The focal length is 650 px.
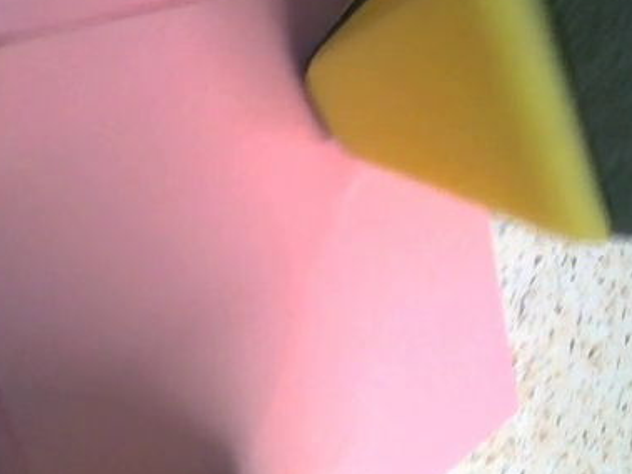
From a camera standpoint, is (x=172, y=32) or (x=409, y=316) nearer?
(x=172, y=32)

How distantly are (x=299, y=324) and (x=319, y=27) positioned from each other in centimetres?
4.3

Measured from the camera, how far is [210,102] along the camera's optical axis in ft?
0.277

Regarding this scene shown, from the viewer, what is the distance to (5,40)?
0.068 meters

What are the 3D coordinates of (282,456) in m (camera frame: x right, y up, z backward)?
(-0.005, -0.034, -0.097)

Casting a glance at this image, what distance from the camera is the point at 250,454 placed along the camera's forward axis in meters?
0.093

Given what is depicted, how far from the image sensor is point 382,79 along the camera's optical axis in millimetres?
78

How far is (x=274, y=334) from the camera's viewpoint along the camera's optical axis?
0.094 metres

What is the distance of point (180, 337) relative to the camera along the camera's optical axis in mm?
84

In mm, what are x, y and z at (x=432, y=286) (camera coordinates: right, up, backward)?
(20, -9, -116)

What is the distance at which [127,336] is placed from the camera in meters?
0.079

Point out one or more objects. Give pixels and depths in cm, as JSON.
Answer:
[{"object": "pink sheet", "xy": [130, 251], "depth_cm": 7.9}]

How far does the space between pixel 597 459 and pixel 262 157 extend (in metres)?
0.123

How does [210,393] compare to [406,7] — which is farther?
[210,393]

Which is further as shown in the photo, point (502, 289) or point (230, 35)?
point (502, 289)

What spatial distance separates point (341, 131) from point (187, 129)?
0.022 meters

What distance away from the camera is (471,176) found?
3.02 inches
